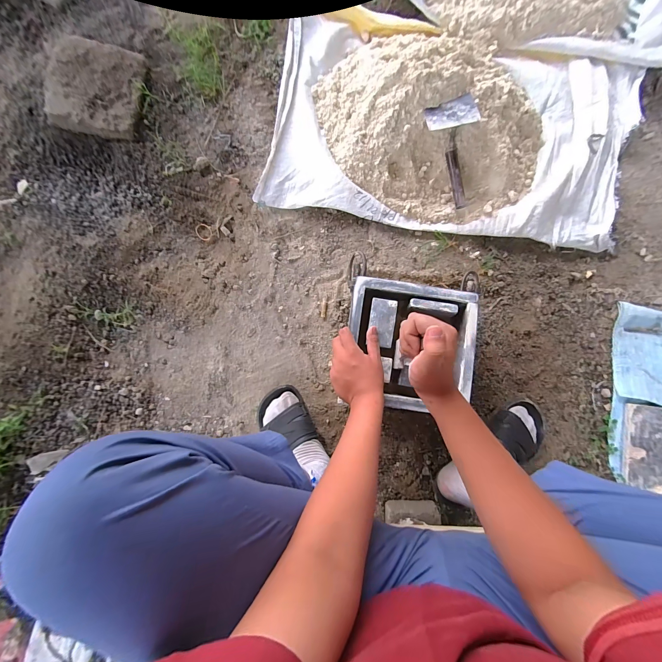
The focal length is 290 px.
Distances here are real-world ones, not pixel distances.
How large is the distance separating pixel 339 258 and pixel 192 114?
1.660 feet

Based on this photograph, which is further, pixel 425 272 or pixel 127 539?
pixel 425 272

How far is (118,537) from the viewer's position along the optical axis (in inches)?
8.45

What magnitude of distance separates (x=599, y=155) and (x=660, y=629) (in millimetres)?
882

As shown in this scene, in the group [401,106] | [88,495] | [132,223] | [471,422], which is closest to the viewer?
[88,495]

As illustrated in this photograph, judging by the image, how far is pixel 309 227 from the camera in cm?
70.9

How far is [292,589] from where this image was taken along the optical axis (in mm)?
244

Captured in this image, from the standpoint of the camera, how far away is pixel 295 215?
2.326ft

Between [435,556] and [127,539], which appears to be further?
[435,556]

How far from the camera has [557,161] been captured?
0.69 metres

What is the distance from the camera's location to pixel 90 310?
0.67m

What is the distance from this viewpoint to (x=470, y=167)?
66.7 centimetres

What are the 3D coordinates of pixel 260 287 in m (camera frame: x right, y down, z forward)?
(-0.169, -0.105, 0.698)

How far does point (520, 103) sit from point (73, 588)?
1.03 meters

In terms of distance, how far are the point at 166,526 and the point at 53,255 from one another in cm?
74.3

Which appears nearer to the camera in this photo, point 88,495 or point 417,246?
point 88,495

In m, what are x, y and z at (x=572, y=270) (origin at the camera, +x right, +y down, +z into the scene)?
(0.581, -0.145, 0.701)

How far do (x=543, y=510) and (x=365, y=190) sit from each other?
0.66m

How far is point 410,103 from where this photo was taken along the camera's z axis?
624mm

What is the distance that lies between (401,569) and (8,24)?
58.41 inches

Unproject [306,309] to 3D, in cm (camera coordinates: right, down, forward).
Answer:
(-5.9, -5.1, 69.7)

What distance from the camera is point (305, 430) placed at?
2.027 ft

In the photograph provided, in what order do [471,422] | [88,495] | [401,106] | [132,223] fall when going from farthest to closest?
[132,223]
[401,106]
[471,422]
[88,495]
